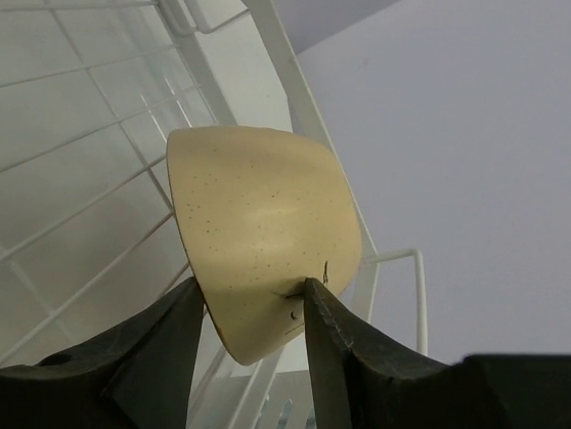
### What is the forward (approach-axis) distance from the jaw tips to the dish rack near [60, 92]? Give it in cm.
11.0 centimeters.

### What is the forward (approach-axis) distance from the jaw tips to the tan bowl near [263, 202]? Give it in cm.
1.8 centimeters.

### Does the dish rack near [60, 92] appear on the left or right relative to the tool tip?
Left.

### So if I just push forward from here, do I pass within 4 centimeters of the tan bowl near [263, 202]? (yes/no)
Yes.

